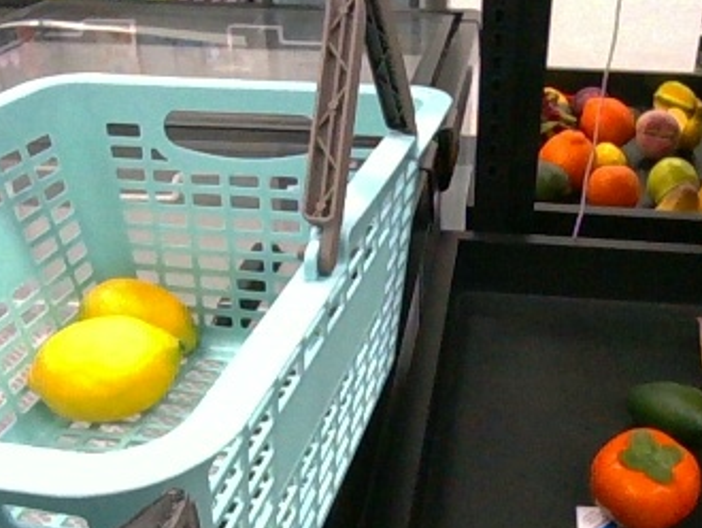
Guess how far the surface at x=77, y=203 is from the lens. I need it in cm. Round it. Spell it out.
Sixty centimetres.

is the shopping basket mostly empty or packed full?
it's mostly empty, with just a couple of yellow fruits at the bottom.

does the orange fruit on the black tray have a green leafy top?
yes, it does

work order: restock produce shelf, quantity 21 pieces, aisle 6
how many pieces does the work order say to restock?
21 pieces

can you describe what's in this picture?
a light blue plastic basket holding yellow fruit sits beside a black tray with an orange persimmon and a dark green item, with a pile of mixed fruit in the background.

